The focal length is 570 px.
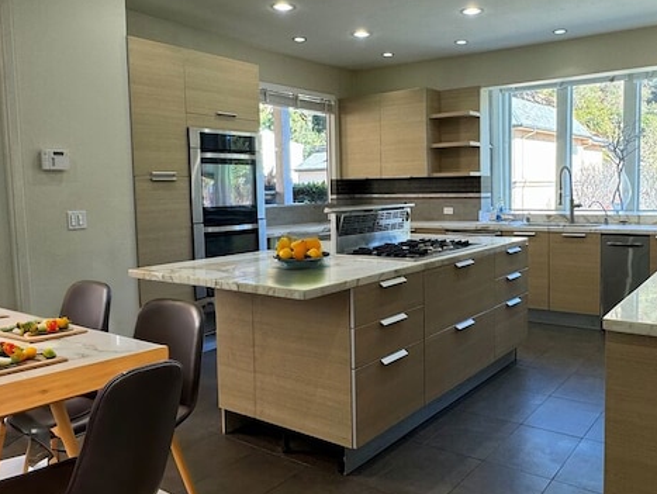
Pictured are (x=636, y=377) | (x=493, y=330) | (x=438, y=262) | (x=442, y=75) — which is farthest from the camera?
(x=442, y=75)

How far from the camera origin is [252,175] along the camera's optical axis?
4.65 m

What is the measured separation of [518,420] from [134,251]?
104 inches

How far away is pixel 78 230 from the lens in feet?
11.8

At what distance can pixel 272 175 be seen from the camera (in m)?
5.96

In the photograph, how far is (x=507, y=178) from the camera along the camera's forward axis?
6.04 metres

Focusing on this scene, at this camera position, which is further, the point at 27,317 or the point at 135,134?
the point at 135,134

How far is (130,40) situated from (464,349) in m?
2.94

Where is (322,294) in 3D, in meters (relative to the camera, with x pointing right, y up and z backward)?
(-0.02, -0.18, -2.21)

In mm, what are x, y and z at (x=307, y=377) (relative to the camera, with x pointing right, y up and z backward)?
(-89, -579, -2542)

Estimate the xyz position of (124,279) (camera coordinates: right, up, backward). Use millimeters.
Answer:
(-1338, -211, -3868)

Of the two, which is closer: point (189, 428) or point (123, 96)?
point (189, 428)

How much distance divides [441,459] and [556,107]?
4240mm

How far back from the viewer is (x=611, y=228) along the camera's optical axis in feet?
15.2

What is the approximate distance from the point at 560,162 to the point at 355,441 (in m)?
4.28

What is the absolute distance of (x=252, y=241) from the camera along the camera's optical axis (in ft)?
15.4

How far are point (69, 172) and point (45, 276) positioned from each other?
2.09 ft

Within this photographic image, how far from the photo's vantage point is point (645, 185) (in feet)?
16.9

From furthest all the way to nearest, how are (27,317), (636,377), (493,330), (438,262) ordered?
(493,330) > (438,262) > (27,317) > (636,377)

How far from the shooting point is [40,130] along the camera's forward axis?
11.2 feet

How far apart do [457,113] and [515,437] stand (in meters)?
3.70

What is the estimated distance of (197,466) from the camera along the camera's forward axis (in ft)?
8.74
